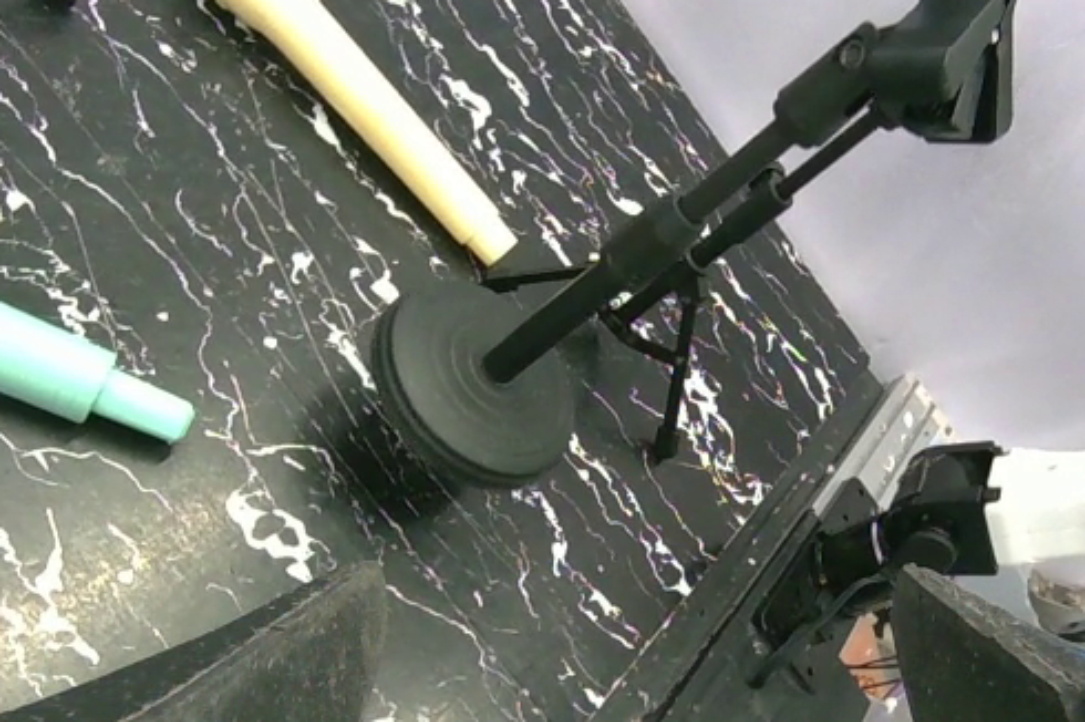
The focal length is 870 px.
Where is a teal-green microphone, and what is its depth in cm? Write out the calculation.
Pixel: (16, 355)
Edges: (47, 411), (81, 336)
Size in pixels = √((81 − 47)² + (411 − 336)²) = 82 px
Real size ≈ 3.2 cm
Distance = focal length × real size ÷ size in pixels = 870 × 3.2 ÷ 82 = 34.0 cm
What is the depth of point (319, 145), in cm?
49.6
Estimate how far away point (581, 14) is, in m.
0.724
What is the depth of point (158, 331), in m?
0.396
